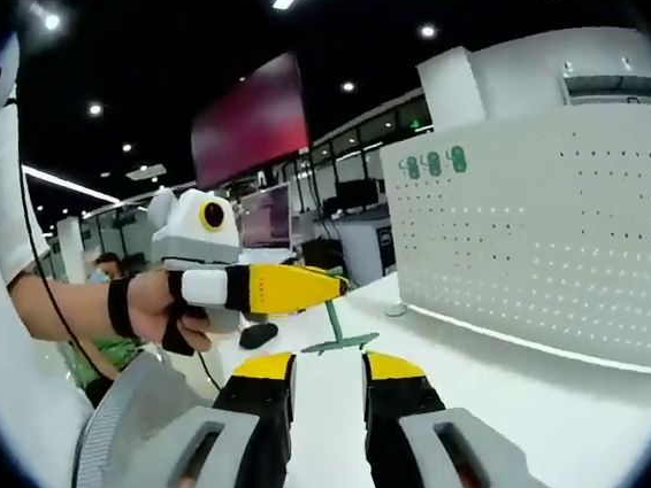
Of the two, the surface at (529, 325) and the desk seen at (508, 394), the one nearest the camera is the desk seen at (508, 394).
Judging by eye, the surface at (419, 293) is 502 mm from the camera.
The image puts the surface at (490, 386) at a depth of 241 mm.
Of the two, the surface at (160, 172) and the surface at (473, 342), the one nearest the camera is the surface at (473, 342).
The surface at (452, 71) is at a depth of 1920 mm.
The distance between the lens and the surface at (384, 382) is 76 mm.
